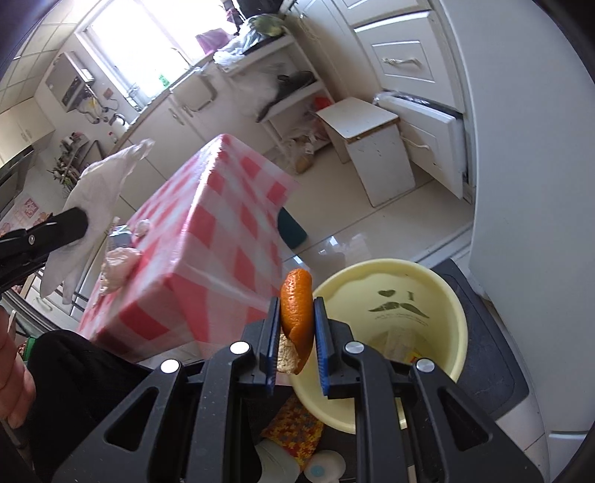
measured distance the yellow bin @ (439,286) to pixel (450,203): 0.468 m
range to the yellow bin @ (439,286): 0.223 m
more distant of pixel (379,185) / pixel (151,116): pixel (151,116)
